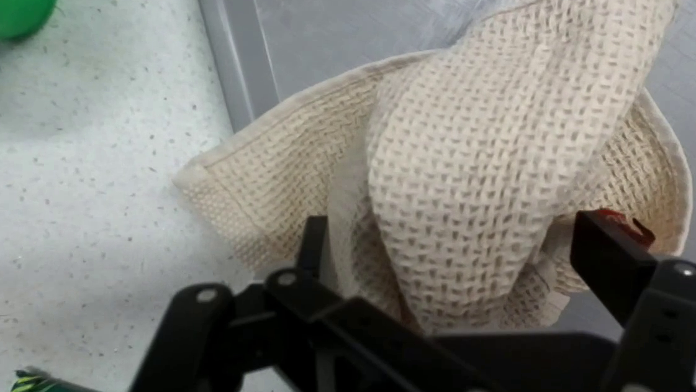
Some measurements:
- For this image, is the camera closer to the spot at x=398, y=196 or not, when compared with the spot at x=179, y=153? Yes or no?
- Yes
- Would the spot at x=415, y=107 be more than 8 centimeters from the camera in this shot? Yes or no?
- Yes
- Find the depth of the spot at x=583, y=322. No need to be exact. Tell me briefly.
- About 22 centimeters from the camera.
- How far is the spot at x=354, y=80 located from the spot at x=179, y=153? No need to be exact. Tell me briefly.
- Close to 10 centimeters.
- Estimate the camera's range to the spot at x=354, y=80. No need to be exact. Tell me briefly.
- It's roughly 19 centimeters from the lens.
